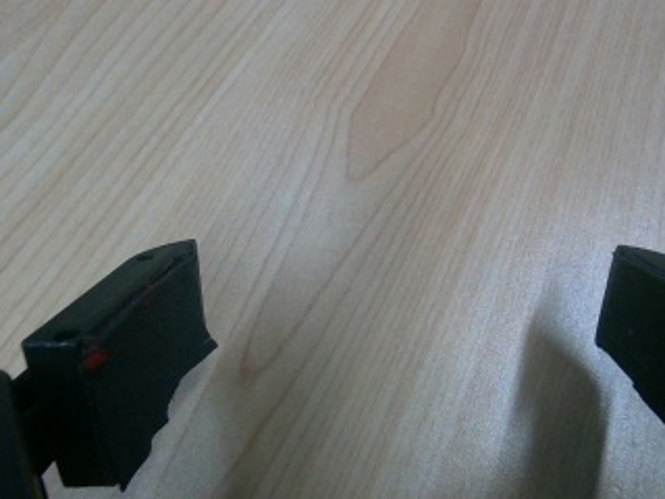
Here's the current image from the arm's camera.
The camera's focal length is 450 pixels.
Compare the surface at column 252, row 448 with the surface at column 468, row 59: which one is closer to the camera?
surface at column 252, row 448
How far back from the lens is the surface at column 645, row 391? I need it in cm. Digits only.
7.5
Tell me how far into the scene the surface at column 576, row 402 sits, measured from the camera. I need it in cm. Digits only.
9.7
